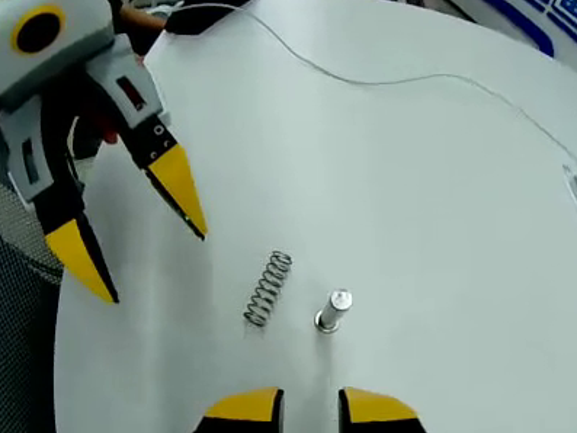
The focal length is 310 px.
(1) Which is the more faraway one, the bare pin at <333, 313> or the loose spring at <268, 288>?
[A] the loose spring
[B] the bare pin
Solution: A
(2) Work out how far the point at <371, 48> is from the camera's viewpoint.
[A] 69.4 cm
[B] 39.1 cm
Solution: B
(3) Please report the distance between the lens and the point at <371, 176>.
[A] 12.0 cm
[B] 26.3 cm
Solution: B
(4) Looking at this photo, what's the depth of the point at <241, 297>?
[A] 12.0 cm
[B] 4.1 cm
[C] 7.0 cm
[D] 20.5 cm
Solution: D
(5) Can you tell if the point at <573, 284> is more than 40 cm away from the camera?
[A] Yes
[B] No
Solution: B
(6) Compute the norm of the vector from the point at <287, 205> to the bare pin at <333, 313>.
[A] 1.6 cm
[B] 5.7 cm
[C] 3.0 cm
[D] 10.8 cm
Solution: D
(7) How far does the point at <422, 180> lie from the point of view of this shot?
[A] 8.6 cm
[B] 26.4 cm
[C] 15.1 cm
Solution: B
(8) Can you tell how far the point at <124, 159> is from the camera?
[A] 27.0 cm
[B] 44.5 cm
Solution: A
